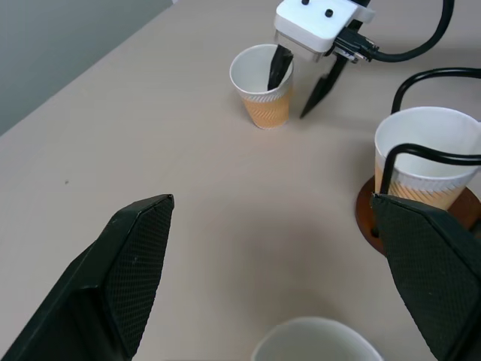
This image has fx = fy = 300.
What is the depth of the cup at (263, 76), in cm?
36.8
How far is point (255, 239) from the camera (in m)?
0.30
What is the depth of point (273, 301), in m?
0.26
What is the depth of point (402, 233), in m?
0.08
